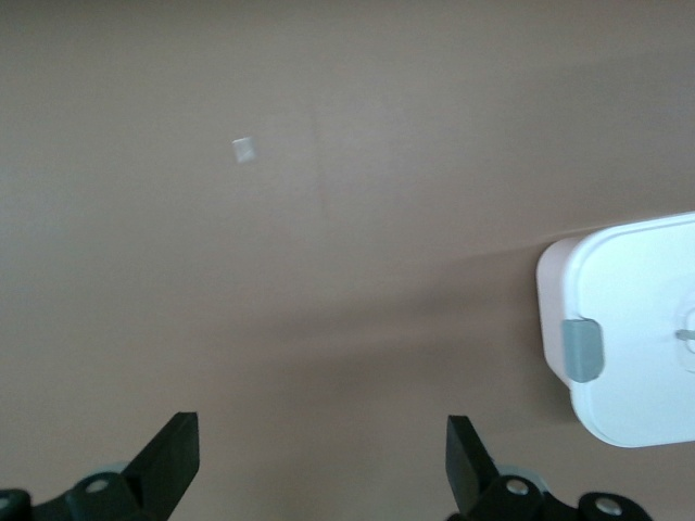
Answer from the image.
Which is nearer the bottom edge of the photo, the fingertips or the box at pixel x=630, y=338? The fingertips
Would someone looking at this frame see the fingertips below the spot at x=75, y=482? Nope
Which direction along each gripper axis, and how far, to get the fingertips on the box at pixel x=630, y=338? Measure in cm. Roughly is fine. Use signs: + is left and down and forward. [-29, 3, 26]
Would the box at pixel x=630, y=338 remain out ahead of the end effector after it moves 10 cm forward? Yep
